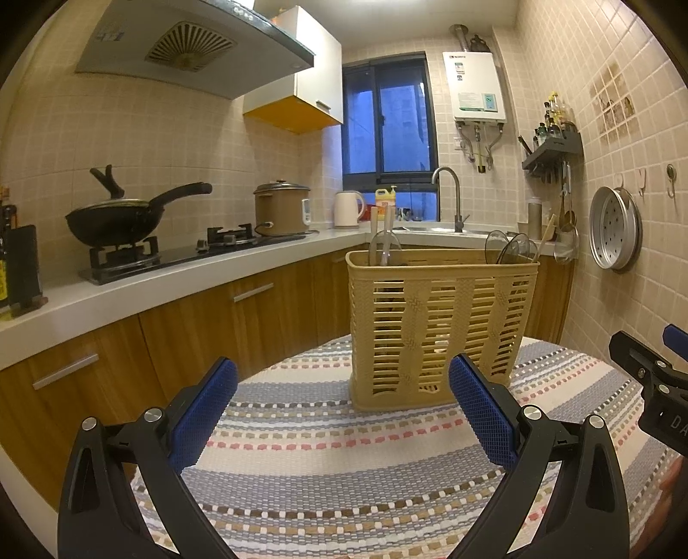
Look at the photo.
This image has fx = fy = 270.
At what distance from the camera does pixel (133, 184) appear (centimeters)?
about 70.8 centimeters

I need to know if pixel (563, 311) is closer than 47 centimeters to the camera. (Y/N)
N

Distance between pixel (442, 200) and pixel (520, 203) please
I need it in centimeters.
about 52.8 centimeters

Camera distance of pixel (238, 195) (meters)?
about 1.225 meters

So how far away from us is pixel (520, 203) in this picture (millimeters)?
about 1319 millimeters

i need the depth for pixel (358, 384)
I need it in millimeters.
about 238 millimeters

